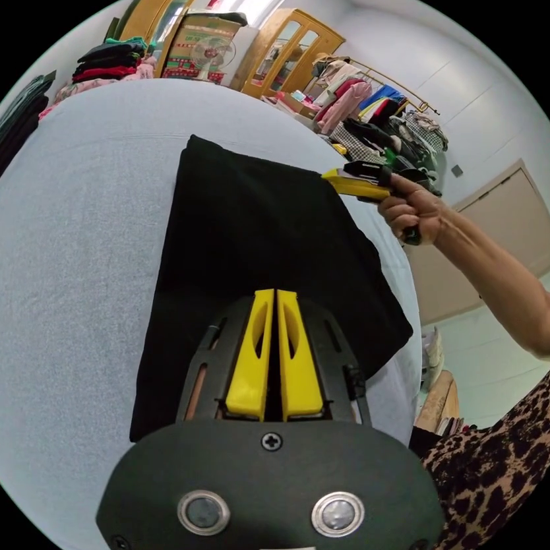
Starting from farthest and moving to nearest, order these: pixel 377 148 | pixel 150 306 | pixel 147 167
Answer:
pixel 377 148
pixel 147 167
pixel 150 306

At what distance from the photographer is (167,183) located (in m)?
0.242

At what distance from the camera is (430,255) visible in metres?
1.957

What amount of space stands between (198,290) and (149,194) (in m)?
0.166

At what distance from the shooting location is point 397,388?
0.298 metres

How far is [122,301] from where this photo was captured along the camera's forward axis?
15.6 cm

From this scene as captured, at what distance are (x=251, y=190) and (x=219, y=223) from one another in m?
0.088

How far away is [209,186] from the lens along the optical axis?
0.242 meters

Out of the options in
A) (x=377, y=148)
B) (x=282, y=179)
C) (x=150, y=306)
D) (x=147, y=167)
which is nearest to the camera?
(x=150, y=306)

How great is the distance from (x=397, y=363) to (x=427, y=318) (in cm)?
252.8

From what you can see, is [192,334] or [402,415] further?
[402,415]

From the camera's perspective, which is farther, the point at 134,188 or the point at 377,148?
the point at 377,148

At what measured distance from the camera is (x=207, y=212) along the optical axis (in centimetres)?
22.7

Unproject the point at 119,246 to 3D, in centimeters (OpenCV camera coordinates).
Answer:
(-18.4, -3.9, 17.5)

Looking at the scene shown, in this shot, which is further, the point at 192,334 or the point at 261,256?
the point at 261,256

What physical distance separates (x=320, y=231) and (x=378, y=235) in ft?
1.026

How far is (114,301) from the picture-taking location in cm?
15.1

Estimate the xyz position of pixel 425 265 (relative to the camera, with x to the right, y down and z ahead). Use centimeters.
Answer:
(202.6, -19.0, 202.7)

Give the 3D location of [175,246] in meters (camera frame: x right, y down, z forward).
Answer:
(-0.118, -0.037, 0.201)

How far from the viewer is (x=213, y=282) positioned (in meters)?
0.218

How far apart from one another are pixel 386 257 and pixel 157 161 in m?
0.600

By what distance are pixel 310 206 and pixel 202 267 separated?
229 millimetres

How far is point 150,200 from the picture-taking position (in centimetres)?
21.8
